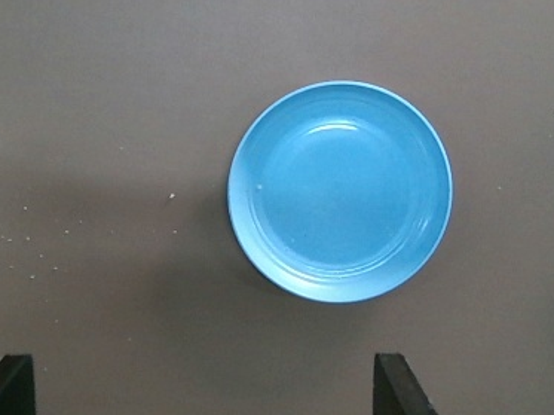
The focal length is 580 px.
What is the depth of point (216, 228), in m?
0.533
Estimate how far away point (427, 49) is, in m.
0.522
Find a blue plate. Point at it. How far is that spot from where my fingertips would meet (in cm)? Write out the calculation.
Where the fingertips would meet: at (206, 365), depth ≈ 16.4 cm
Blue plate: at (342, 177), depth ≈ 52.4 cm
Ahead = object depth - fingertip depth = 52.4 - 16.4 = 36.0 cm
Right of the fingertips ≈ 10.1 cm
Down from the fingertips ≈ -3.5 cm
Distance = sqrt(ahead^2 + right^2 + down^2) = sqrt(36.0^2 + 10.1^2 + (-3.5)^2) = 37.6 cm
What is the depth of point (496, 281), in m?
0.544
